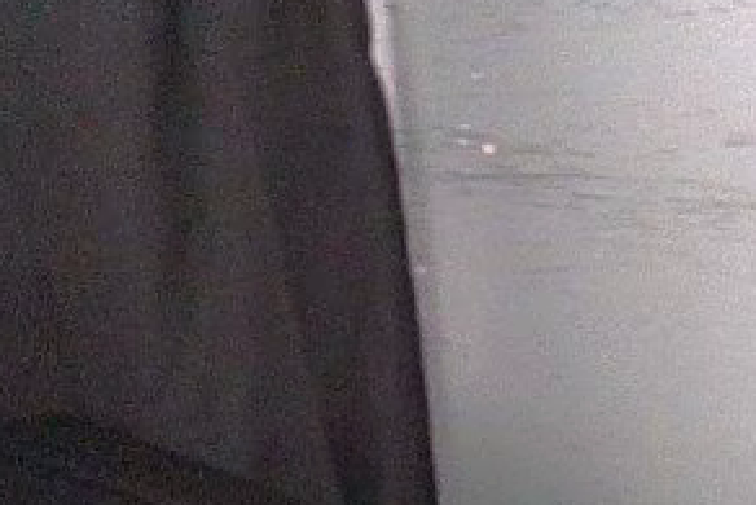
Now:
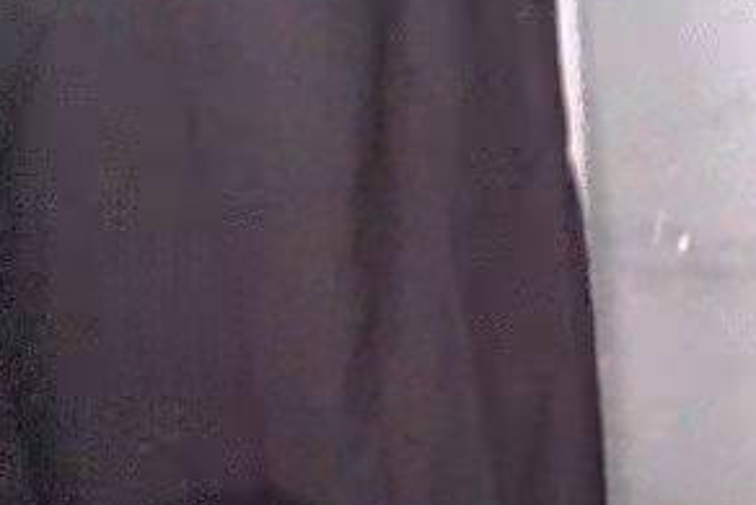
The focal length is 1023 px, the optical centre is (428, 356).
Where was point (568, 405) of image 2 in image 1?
[383, 316]
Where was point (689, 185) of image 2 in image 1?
[491, 91]
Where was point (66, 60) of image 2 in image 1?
out of view
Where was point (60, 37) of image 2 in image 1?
out of view
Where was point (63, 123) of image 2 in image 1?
out of view
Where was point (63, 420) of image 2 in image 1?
out of view
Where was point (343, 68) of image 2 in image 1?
out of view
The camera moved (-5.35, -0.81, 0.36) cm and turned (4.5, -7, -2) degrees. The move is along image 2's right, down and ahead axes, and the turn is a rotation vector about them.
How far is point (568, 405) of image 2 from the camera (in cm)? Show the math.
In image 1: (383, 316)
Lens distortion: small
With the camera's turn undone = (383, 316) rotated by (-4.5, 7, 2) degrees = (508, 397)
Disparity in x = 508 − 568 = -60 px
Pixels from centre = 508 − 428 = 80 px
Depth = (focal length × move right − pixels from centre × move ahead) / disparity = (1023 × (-5.35) − 80 × 0.36) / (-60) = (-5473.05 − 28.8) / (-60) = -5501.85 / (-60) = 91.7 cm
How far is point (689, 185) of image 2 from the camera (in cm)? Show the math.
In image 1: (491, 91)
Lens distortion: small
With the camera's turn undone = (491, 91) rotated by (-4.5, 7, 2) degrees = (624, 176)
Disparity in x = 624 − 689 = -65 px
Pixels from centre = 624 − 428 = 196 px
Depth = (focal length × move right − pixels from centre × move ahead) / disparity = (1023 × (-5.35) − 196 × 0.36) / (-65) = (-5473.05 − 70.56) / (-65) = -5543.61 / (-65) = 85.3 cm
